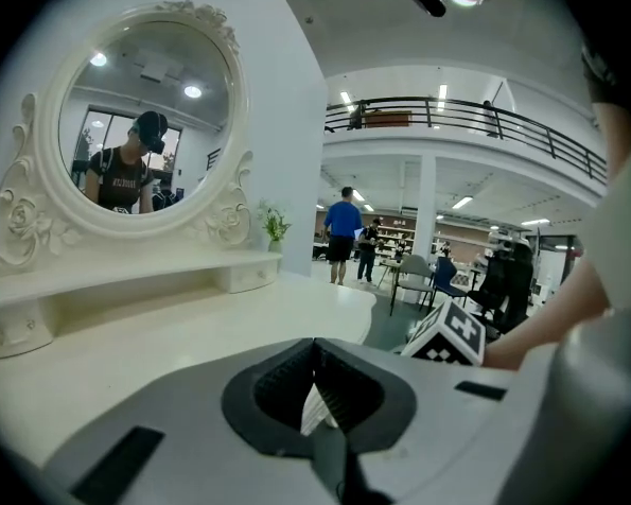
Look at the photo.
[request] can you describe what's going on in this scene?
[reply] a gripper is pointed toward a white vanity table with an ornate mirror, and someone wearing a headset shows up in the reflection. behind it is a big open room with a couple of people standing around, some chairs and shelves. there's also an upper level with a dark railing.
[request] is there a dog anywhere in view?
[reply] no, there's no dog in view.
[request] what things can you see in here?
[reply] there's a white vanity with a mirror, a small green plant, some chairs, a few people, a black-and-white patterned marker block and a dark railing up above.
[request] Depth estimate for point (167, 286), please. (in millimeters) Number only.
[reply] 278
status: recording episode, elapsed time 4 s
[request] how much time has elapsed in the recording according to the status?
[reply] the status says 4 s have elapsed.
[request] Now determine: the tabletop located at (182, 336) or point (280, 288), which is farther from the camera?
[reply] point (280, 288)
